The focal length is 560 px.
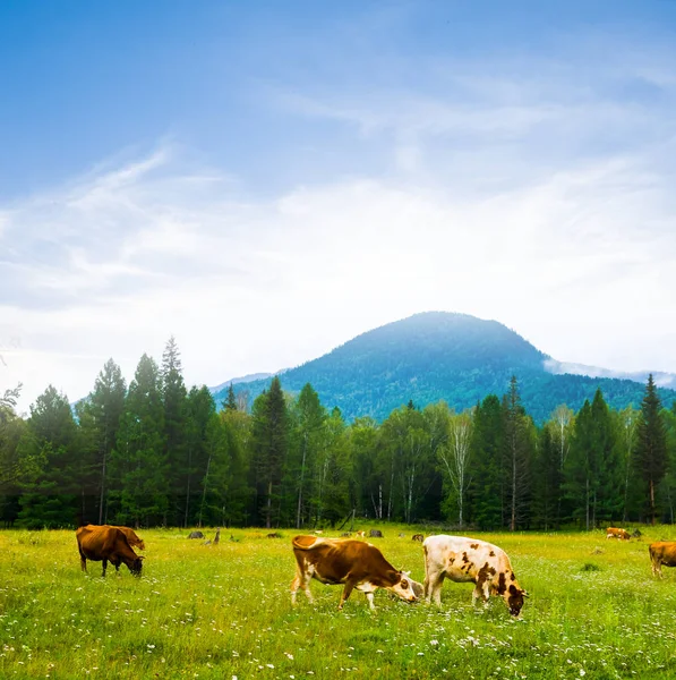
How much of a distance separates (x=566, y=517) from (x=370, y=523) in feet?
83.7

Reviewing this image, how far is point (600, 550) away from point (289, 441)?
38.9 meters

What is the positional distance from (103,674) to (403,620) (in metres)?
6.89

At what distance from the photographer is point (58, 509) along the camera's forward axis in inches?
2151

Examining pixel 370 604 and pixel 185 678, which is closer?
pixel 185 678

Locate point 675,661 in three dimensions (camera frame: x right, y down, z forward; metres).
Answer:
(6.70, 6.38, 11.19)

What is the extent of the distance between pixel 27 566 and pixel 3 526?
41.7 m

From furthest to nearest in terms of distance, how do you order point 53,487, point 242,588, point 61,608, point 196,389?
point 196,389 > point 53,487 > point 242,588 > point 61,608

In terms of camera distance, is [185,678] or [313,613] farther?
[313,613]

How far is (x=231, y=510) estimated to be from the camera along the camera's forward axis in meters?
65.2

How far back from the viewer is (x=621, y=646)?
11805 mm

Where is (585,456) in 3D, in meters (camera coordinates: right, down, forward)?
(30.96, 14.49, 70.31)

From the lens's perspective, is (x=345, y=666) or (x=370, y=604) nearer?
(x=345, y=666)

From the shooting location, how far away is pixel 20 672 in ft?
26.9

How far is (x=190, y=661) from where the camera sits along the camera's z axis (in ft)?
31.2

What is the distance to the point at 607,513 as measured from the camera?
71.2 meters

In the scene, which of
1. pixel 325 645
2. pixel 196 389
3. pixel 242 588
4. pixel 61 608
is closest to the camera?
pixel 325 645

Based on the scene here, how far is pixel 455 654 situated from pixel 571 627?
4.55 metres

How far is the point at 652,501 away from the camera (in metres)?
68.7

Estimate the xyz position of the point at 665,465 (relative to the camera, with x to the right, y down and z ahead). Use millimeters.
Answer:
(40561, 15509, 69812)

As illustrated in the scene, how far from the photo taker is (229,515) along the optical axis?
64562 mm

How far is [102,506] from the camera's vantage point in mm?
56531

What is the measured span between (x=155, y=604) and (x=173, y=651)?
4.11m
